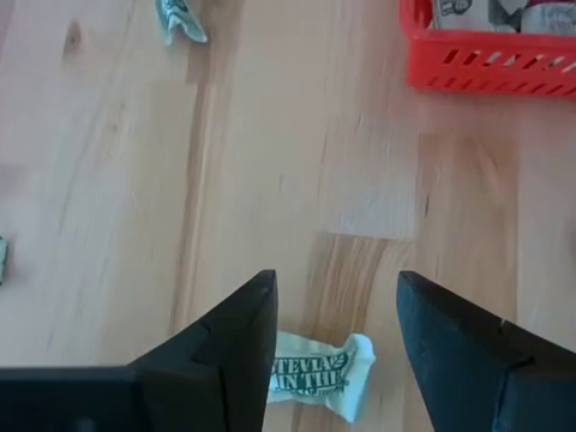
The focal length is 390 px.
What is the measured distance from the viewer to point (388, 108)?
6.92 inches

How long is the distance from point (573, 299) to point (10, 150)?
25.9 cm

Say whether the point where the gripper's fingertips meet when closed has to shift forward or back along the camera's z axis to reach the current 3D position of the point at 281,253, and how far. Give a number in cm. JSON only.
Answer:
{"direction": "forward", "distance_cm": 5.9}

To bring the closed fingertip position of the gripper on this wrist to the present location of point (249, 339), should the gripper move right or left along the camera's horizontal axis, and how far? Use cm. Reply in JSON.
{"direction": "left", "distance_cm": 2.2}

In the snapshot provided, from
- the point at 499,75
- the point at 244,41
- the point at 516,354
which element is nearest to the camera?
the point at 516,354

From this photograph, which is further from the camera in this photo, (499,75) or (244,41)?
(244,41)

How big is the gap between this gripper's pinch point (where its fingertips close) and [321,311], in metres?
0.056

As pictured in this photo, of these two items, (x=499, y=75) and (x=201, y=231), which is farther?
(x=201, y=231)

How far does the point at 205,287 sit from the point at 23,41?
0.156 meters

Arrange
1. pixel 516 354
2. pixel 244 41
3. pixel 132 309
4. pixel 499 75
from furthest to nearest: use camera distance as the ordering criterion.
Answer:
pixel 244 41, pixel 132 309, pixel 499 75, pixel 516 354

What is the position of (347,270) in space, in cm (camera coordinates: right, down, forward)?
(2.5, 2.3, 16.4)

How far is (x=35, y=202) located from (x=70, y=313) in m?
0.055

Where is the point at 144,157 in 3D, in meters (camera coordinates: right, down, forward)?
(-0.066, -0.027, 0.181)

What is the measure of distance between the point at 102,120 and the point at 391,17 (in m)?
0.146

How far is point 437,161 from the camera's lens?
0.169 m

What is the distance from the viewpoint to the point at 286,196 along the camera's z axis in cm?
17.2

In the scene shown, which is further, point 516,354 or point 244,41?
point 244,41

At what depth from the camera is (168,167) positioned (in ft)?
0.589

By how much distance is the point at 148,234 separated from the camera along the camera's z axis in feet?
0.571

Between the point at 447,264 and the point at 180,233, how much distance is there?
0.115 meters

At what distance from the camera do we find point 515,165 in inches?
6.52

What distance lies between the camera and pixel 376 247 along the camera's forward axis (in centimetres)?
16.4

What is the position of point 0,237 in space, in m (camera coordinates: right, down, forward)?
(-0.130, 0.010, 0.179)

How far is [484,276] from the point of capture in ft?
0.518

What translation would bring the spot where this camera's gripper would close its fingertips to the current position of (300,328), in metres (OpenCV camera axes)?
(-0.009, 0.026, 0.052)

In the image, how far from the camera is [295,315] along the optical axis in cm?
16.2

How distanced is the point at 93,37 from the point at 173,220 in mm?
104
